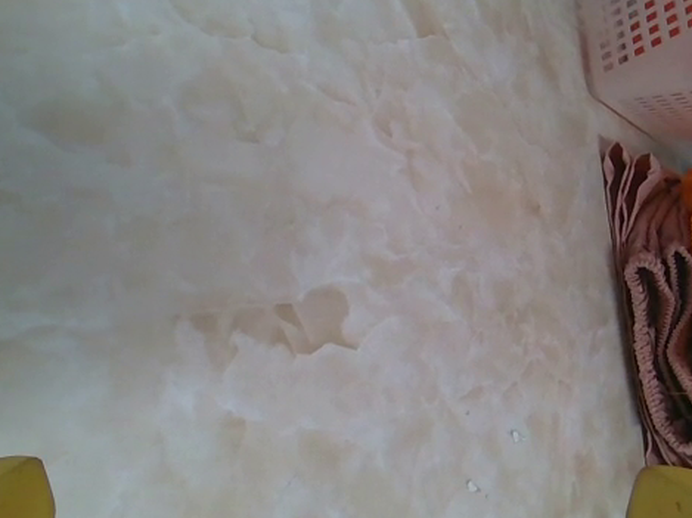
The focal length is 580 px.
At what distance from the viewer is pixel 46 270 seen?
164 millimetres

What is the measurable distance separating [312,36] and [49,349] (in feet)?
0.58

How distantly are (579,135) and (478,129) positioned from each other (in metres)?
0.16

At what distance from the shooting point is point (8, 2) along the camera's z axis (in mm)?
171

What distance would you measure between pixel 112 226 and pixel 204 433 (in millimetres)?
73

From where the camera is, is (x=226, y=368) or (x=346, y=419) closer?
(x=226, y=368)

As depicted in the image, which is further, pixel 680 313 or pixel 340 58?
pixel 680 313

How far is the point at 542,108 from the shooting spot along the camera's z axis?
0.43 meters

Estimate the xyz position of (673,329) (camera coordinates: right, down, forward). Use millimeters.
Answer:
(256, 55, 452)

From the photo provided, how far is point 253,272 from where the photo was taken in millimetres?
217

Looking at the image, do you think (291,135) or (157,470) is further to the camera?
(291,135)

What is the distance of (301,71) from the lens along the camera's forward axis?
0.26m

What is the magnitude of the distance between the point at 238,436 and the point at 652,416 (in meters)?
0.36

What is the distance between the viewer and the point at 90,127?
0.18 meters

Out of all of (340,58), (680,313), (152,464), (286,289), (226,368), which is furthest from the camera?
(680,313)

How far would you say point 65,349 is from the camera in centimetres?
16.4

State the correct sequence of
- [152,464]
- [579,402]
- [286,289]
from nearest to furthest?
[152,464]
[286,289]
[579,402]

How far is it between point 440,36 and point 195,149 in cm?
19.7

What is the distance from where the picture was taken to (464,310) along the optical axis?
0.31 meters

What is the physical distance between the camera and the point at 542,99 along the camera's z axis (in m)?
0.43

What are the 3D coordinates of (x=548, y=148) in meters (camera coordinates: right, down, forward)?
(0.146, -0.080, 0.424)

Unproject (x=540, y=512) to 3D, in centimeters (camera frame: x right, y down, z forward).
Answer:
(11.2, 14.6, 32.9)

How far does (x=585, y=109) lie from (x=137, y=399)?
0.44m
